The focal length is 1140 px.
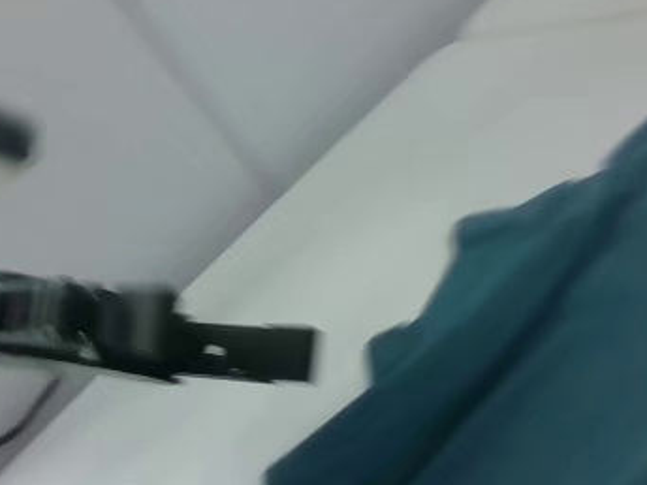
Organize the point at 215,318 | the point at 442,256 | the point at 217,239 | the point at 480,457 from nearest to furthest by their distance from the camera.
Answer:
the point at 480,457 → the point at 442,256 → the point at 215,318 → the point at 217,239

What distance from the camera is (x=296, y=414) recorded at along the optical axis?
591mm

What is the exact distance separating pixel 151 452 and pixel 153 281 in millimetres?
254

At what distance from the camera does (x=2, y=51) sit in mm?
831

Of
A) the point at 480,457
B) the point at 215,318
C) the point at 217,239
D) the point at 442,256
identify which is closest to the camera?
the point at 480,457

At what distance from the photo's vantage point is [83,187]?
0.873 meters

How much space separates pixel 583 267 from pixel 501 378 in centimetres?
6.6

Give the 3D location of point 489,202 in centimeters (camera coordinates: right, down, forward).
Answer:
(9.2, -2.2, 64.1)

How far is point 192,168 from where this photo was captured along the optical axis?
0.906 metres

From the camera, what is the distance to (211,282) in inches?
33.61

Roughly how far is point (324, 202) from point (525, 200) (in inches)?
9.26

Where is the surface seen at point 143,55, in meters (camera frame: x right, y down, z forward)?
(-0.138, -0.143, 0.873)

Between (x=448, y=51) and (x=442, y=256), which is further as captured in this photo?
(x=448, y=51)

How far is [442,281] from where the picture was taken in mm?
581

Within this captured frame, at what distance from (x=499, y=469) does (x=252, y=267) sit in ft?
1.306

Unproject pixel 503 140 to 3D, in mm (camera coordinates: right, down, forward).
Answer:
(107, -61, 697)

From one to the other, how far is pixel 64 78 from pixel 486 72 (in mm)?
309

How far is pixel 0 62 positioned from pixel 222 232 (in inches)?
8.65

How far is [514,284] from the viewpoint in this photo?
1.696 ft

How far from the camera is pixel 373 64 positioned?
953 mm

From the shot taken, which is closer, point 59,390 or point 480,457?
point 480,457

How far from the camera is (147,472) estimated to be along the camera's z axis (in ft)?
2.159

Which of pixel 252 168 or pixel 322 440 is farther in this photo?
pixel 252 168
